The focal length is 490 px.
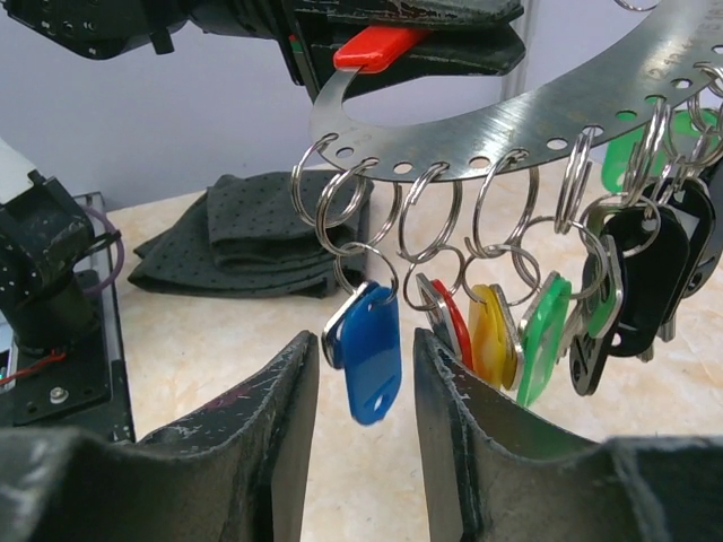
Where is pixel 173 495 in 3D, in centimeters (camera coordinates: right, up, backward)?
(-1.7, -2.1, -4.5)

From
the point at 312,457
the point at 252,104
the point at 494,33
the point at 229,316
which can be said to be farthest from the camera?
the point at 252,104

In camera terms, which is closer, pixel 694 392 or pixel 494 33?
pixel 494 33

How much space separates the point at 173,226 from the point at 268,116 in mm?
256

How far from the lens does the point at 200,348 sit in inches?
18.17

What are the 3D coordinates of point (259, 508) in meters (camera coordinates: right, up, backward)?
(-0.014, -0.033, -0.068)

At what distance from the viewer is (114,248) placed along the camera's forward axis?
1.964 feet

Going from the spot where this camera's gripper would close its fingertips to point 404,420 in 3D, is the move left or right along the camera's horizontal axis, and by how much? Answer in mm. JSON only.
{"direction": "right", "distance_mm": 33}

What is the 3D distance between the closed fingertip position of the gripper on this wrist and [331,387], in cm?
28.3

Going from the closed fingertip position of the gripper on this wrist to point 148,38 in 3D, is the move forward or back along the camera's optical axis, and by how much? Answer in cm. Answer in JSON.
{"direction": "forward", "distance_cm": 10.9}

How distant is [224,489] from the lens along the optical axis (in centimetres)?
5.3

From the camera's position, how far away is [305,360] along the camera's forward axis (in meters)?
0.118

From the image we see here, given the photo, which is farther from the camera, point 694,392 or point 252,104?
point 252,104

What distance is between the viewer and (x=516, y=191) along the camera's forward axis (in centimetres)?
68.9

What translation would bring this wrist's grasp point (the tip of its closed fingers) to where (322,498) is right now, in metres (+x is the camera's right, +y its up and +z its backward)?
(-0.029, -0.137, -0.190)

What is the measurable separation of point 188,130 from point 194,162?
0.159ft

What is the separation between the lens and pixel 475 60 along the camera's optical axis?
0.459ft

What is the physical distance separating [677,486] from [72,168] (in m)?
0.782

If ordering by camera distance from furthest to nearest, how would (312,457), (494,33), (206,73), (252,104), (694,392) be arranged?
(252,104) → (206,73) → (694,392) → (312,457) → (494,33)

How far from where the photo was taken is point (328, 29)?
18.3 cm

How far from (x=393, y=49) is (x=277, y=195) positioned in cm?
45.8

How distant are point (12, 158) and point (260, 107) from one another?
40.8 centimetres

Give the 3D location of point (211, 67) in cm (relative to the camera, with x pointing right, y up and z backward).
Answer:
(-20.6, 28.1, -67.9)

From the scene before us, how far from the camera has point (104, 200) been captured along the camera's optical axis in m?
0.716

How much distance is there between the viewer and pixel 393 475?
0.350m

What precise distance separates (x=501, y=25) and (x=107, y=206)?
2.349 ft

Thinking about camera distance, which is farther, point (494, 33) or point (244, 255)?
point (244, 255)
